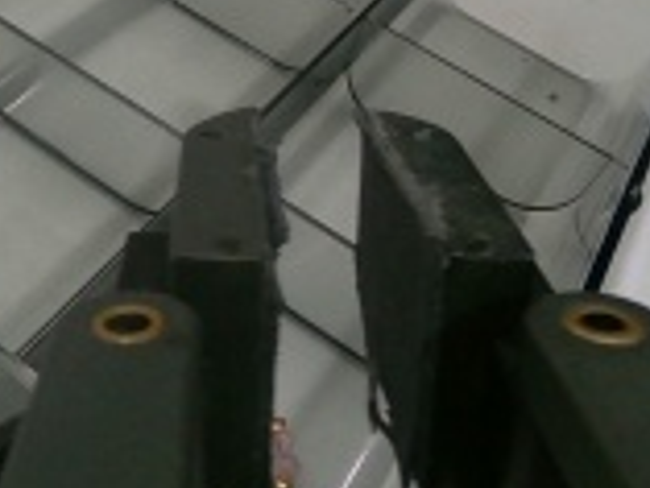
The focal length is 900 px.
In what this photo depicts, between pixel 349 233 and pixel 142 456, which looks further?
pixel 349 233

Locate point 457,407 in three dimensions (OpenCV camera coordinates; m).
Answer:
(0.011, 0.014, 0.083)

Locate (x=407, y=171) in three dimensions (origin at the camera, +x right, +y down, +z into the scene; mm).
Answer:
(8, -8, 94)

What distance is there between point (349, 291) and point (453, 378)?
0.082m

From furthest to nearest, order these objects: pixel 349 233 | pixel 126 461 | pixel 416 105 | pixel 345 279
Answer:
pixel 416 105, pixel 349 233, pixel 345 279, pixel 126 461

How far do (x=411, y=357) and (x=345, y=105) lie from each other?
0.434ft

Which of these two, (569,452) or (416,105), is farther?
(416,105)

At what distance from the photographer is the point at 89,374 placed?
0.216 ft

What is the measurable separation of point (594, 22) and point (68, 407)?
0.205m

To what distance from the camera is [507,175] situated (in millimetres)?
212

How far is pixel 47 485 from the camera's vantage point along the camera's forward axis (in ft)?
0.182

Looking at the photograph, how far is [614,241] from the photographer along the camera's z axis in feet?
0.480

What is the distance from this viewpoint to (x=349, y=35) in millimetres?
194

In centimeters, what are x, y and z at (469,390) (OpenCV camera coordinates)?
(1.2, 1.3, 8.3)

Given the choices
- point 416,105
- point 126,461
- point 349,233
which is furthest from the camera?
point 416,105

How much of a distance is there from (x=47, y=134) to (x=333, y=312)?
6.8 cm

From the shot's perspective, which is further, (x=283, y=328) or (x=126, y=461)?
(x=283, y=328)

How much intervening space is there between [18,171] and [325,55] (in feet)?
0.220

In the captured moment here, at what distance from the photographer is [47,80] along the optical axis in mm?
167

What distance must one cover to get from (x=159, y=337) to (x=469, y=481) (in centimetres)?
3.3

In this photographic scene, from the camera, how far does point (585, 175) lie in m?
0.207

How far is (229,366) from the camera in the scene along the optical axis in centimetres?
7.9

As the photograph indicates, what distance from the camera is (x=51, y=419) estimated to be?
0.200ft
